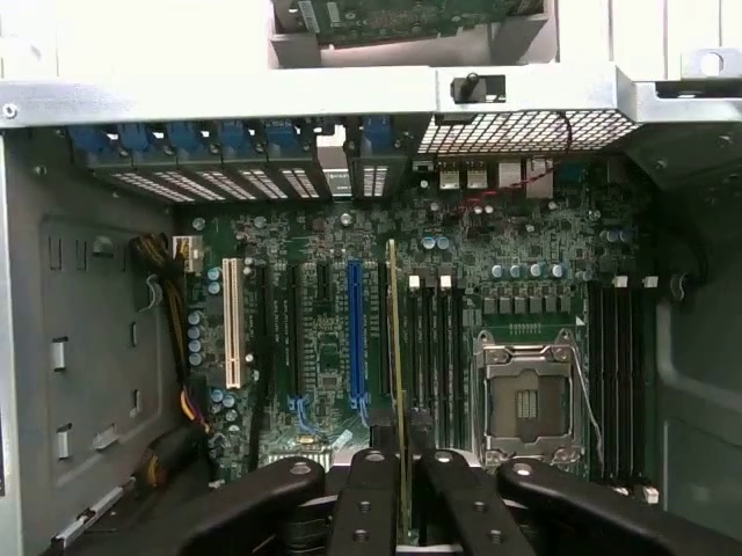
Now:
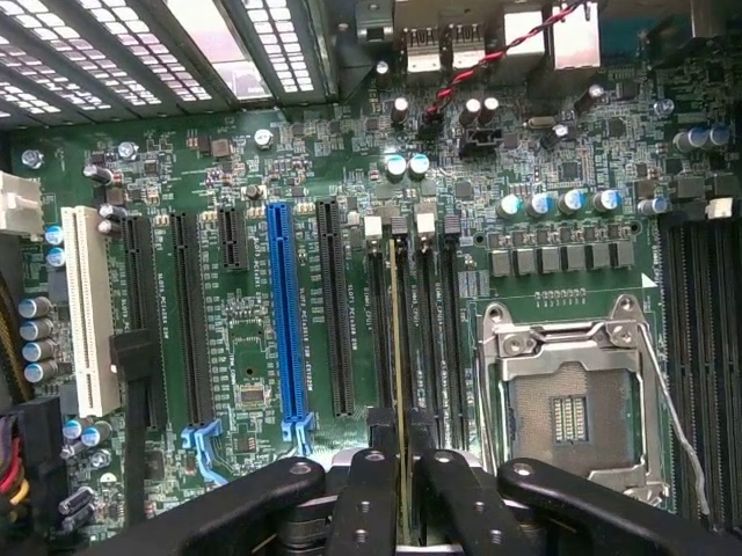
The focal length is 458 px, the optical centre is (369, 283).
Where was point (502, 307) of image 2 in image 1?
[488, 333]
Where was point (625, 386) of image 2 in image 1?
[561, 385]
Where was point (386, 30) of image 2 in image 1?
[429, 168]
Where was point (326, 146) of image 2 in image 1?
[385, 226]
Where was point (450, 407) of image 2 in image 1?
[453, 393]
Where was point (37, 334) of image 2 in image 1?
[199, 334]
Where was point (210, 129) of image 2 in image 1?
[312, 211]
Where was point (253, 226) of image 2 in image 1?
[336, 274]
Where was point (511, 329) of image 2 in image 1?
[493, 347]
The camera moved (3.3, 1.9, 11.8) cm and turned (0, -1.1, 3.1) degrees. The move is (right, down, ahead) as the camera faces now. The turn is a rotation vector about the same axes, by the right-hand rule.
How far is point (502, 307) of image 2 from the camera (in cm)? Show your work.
Same point in image 1: (488, 333)
Lens distortion: small
Without the rotation = (488, 333) rotated by (0, 1.1, -3.1) degrees = (500, 326)
Shift in y = 326 − 307 = 19 px
Pixels from centre = 326 − 283 = 43 px
Depth = (focal length × move down − pixels from centre × move ahead) ÷ shift = (458 × 1.9 − 43 × 11.8) ÷ 19 = (870.2 − 507.4) ÷ 19 = 362.8 ÷ 19 = 19.1 cm
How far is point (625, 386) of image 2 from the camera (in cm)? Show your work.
Same point in image 1: (561, 385)
Lens distortion: small
Without the rotation = (561, 385) rotated by (0, 1.1, -3.1) degrees = (577, 375)
Shift in x = 577 − 625 = -48 px
Pixels from centre = 577 − 369 = 208 px
Depth = (focal length × move right − pixels from centre × move ahead) ÷ shift = (458 × 3.3 − 208 × 11.8) ÷ (-48) = (1511.4 − 2454.4) ÷ (-48) = -943 ÷ (-48) = 19.6 cm
